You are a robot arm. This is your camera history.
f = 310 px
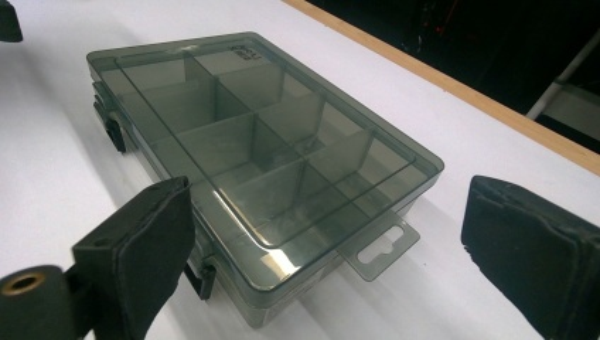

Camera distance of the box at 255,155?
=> ~20.5 cm
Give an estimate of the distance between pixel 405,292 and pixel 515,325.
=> ~6.1 cm
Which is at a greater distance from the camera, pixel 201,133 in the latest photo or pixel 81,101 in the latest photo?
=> pixel 81,101 in the latest photo
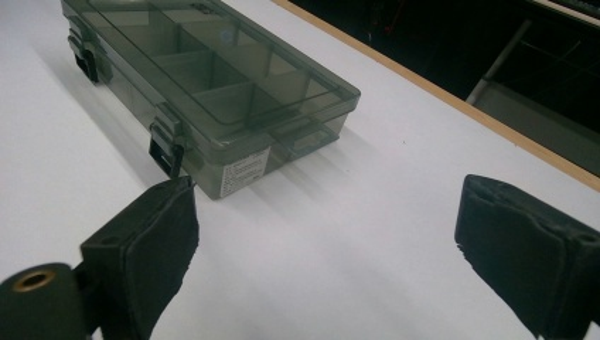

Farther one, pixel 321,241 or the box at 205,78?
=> the box at 205,78
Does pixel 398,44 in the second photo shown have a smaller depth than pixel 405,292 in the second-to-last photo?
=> no
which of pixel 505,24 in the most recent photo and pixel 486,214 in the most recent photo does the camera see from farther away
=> pixel 505,24 in the most recent photo
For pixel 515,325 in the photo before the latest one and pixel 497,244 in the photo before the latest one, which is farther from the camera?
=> pixel 515,325 in the photo before the latest one
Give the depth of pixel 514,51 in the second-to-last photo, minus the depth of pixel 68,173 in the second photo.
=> 126.6 cm
